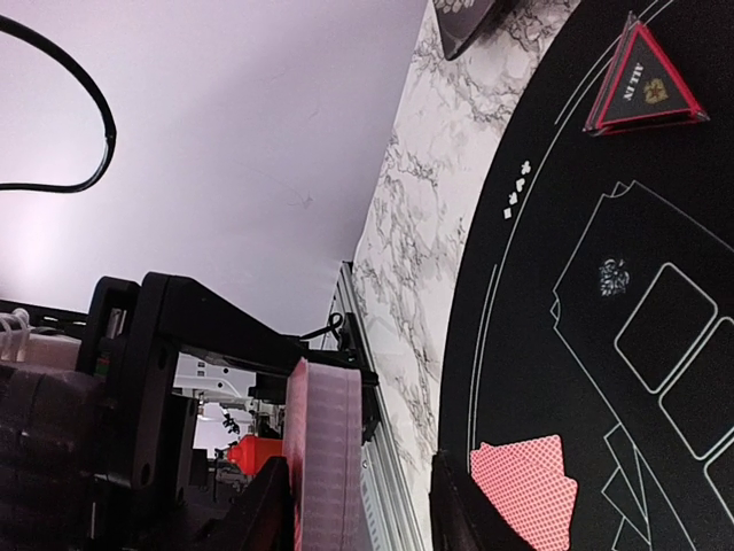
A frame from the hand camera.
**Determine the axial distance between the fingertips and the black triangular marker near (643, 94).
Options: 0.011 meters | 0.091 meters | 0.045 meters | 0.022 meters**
0.091 meters

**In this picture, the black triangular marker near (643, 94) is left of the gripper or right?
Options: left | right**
right

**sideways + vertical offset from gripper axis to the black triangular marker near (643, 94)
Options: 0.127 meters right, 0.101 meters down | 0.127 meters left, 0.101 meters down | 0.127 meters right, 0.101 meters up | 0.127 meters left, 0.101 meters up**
0.127 meters right, 0.101 meters up

